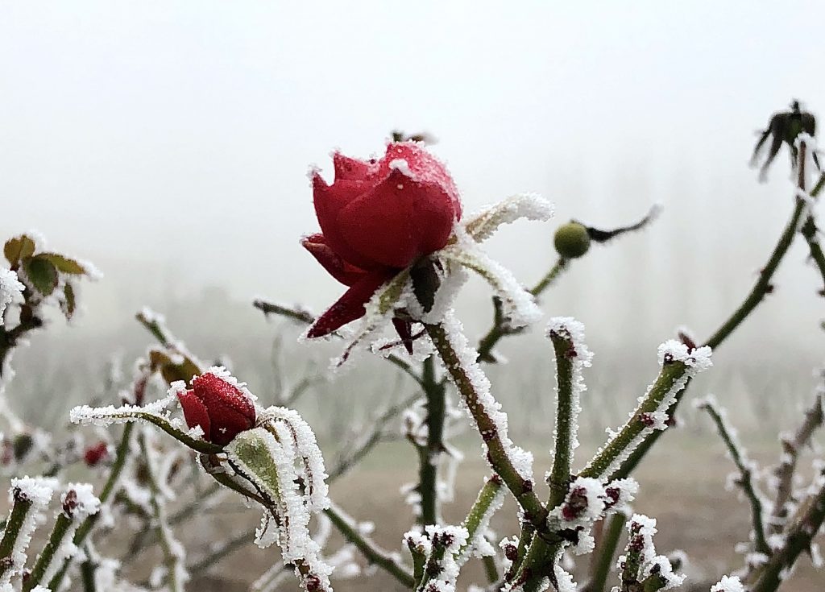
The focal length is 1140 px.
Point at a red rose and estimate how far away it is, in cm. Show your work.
Pixel: (379, 222)
Endpoints: (308, 335), (428, 153)
Size in pixels = √((428 − 308)² + (335 − 153)²) = 218 px
Real size ≈ 6.7 cm
Depth = focal length × real size ÷ size in pixels = 1140 × 6.7 ÷ 218 = 35.0 cm
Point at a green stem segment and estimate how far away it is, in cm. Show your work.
Pixel: (487, 430)
Endpoints: (432, 324), (545, 532)
Size in pixels = √((545 − 432)² + (532 − 324)²) = 237 px
Real size ≈ 7.2 cm
Depth = focal length × real size ÷ size in pixels = 1140 × 7.2 ÷ 237 = 34.6 cm
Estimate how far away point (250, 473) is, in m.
0.358
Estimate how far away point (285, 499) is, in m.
0.354
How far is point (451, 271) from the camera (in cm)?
35.6
